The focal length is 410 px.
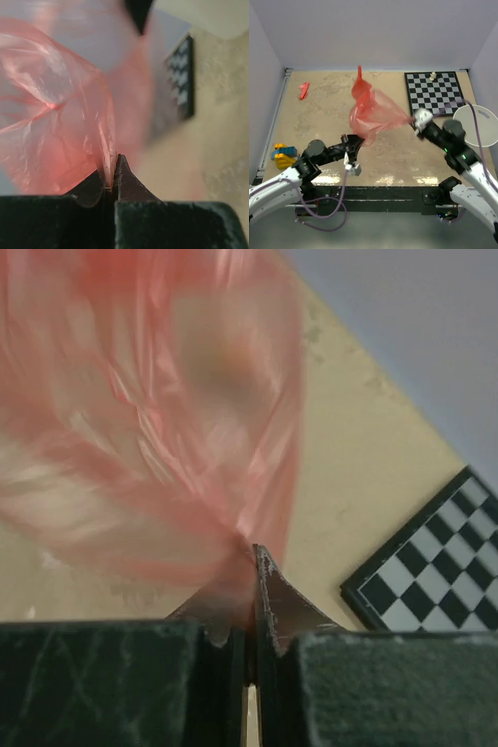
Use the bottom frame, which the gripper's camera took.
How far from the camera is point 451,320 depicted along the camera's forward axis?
1.918 ft

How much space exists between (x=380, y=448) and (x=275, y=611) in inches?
20.57

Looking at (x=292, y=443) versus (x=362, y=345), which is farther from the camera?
(x=362, y=345)

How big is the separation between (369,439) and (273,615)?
1.720ft

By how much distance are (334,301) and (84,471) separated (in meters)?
0.550

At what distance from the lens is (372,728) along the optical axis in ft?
0.093

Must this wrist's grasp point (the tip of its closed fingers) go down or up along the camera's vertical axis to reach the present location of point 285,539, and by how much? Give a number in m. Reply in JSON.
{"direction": "down", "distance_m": 0.024}

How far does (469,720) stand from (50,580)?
0.374m

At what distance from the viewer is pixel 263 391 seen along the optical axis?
53.2 centimetres

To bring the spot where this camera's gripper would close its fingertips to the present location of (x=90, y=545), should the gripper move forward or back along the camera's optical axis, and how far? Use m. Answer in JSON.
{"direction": "forward", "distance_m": 0.218}

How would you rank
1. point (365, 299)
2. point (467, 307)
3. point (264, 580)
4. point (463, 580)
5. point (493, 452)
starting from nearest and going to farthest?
1. point (264, 580)
2. point (463, 580)
3. point (467, 307)
4. point (493, 452)
5. point (365, 299)

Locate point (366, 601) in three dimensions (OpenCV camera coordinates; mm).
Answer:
(122, 107, 418)

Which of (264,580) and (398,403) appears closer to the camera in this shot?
(264,580)

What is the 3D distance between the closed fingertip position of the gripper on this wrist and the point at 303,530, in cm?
31.7

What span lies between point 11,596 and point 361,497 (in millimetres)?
390

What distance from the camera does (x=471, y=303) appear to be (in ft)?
1.824

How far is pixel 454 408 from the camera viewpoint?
2.073 ft

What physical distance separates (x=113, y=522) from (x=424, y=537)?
0.356 meters

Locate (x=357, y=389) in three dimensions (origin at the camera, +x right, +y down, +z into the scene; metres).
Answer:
(0.164, -0.163, 0.614)

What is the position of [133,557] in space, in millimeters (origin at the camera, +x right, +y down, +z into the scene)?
(-106, 55, 377)

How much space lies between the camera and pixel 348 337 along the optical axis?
0.674 metres

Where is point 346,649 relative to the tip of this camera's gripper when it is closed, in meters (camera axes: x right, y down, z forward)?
(0.007, -0.008, -0.117)

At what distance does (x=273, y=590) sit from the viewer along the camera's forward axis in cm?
9.9

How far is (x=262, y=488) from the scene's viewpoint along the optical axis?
454mm

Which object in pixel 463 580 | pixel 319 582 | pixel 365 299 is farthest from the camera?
pixel 365 299

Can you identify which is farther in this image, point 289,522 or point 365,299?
point 365,299

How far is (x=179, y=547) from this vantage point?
38.7 cm
